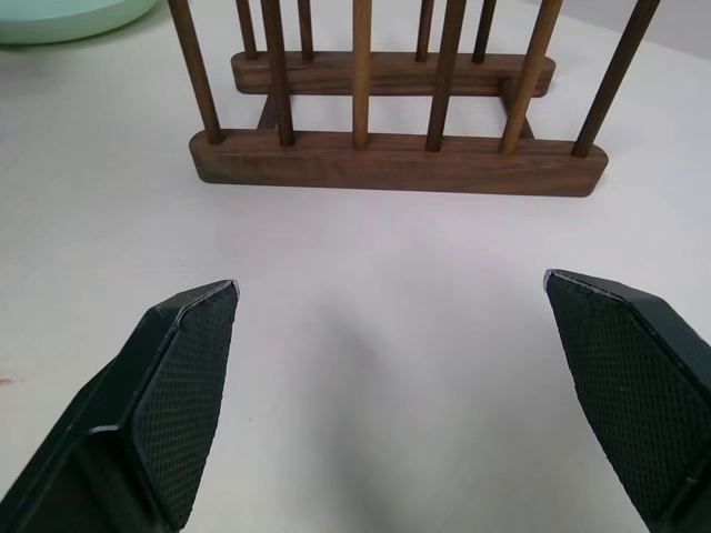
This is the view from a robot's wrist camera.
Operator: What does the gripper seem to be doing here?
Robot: It seems to be open and positioned near a wooden rack, perhaps getting ready to handle something, though it holds nothing yet.
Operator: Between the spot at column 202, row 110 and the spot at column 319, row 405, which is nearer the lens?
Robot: the spot at column 319, row 405
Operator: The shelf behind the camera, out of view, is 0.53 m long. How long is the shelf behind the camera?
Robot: The shelf is 0.53 m long.
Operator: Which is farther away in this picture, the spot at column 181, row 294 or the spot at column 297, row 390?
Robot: the spot at column 297, row 390
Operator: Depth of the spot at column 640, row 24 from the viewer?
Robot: approximately 18cm
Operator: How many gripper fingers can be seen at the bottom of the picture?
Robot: There are two gripper fingers.
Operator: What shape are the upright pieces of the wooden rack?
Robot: They are thin, straight, rod-like pegs.
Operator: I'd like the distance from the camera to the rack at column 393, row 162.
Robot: approximately 21cm
